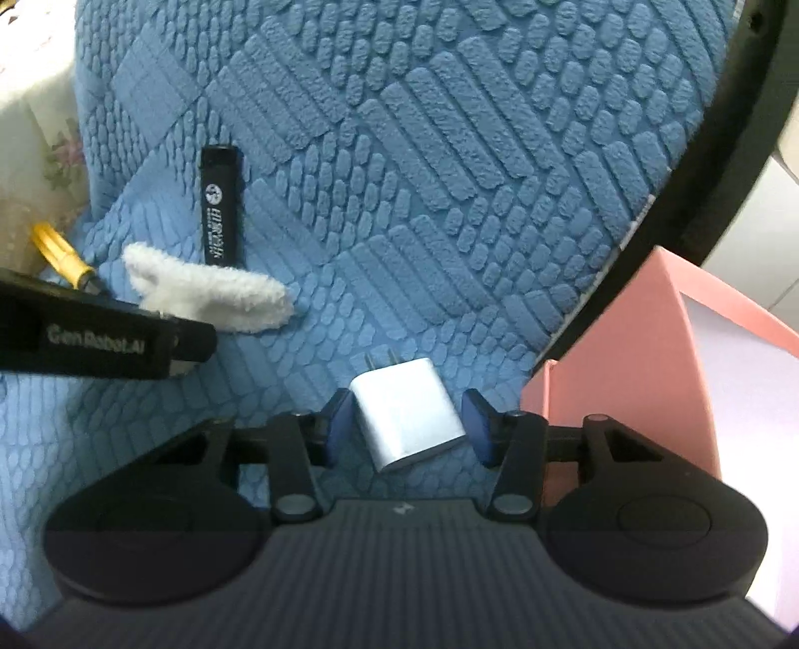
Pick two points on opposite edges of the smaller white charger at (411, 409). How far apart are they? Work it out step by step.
Real span ≈ 4.3 cm
Edge pixels: (360, 428), (448, 396)
Span in the image = √((448 − 360)² + (428 − 396)²) = 94 px
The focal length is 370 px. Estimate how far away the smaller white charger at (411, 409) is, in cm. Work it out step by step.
Distance = focal length × real span / span in the image = 370 × 4.3 / 94 = 16.9 cm
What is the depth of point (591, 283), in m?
0.16
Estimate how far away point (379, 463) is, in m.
0.15
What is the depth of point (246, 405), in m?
0.17
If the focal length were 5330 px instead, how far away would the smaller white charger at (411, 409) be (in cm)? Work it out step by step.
Distance = focal length × real span / span in the image = 5330 × 4.3 / 94 = 243.8 cm
